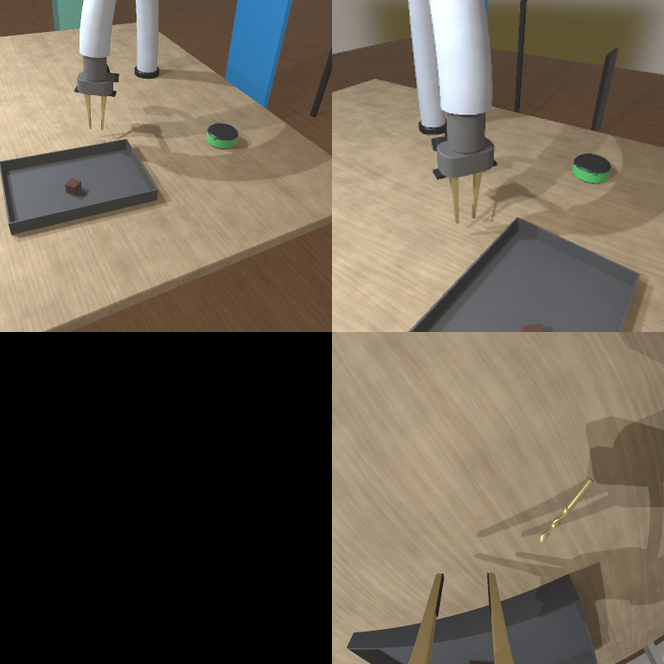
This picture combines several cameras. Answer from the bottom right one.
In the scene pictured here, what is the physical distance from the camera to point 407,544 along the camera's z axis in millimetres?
145

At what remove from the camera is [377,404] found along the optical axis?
0.105m

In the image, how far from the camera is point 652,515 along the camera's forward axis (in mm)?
152

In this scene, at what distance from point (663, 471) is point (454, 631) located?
0.241 meters

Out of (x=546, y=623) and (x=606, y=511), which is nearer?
(x=606, y=511)

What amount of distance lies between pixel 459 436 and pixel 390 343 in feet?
0.267

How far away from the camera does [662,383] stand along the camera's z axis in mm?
107

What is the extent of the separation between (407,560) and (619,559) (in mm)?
194

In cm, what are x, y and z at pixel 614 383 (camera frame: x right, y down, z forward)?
(8.1, -7.9, 10.9)

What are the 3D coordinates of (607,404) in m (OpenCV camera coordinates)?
(0.075, -0.063, 0.115)

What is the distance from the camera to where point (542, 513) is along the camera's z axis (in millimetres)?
142

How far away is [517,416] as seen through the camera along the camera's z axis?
0.116m

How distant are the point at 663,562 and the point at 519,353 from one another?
25.8 cm

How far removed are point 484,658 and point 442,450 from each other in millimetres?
275

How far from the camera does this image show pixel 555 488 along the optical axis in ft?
0.444

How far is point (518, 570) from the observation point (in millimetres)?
161

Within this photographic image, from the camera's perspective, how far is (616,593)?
0.189 m

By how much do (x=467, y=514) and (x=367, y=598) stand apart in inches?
6.25

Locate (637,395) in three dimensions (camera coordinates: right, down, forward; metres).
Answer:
(0.103, -0.075, 0.112)
